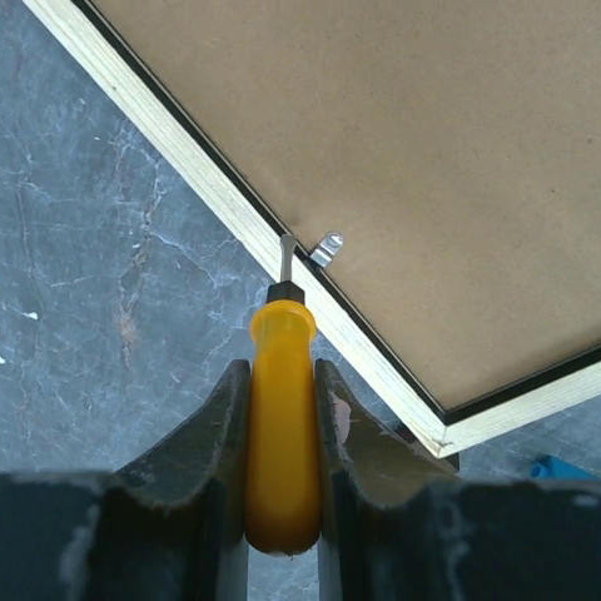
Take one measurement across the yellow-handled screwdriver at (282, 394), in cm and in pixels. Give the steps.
Physical size ≈ 1.4 cm
Edges: (251, 394), (313, 394)
Size in the image = 313 − 251 = 62 px
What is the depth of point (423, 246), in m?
0.215
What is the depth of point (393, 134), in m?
0.195
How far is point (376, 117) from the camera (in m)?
0.194
